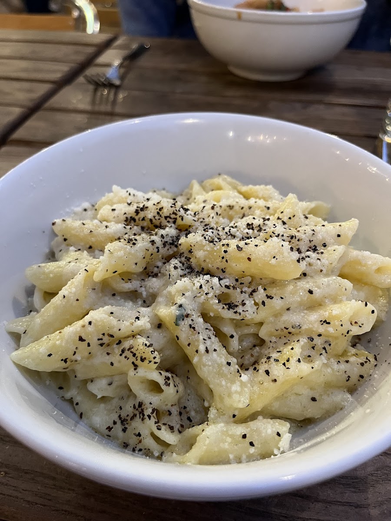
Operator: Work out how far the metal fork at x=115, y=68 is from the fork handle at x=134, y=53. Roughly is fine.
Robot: roughly 6 centimetres
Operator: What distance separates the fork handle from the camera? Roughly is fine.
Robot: roughly 80 centimetres
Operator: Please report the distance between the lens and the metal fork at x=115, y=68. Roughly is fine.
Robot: roughly 75 centimetres
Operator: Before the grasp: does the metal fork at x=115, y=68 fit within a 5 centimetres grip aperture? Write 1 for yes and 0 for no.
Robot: 1
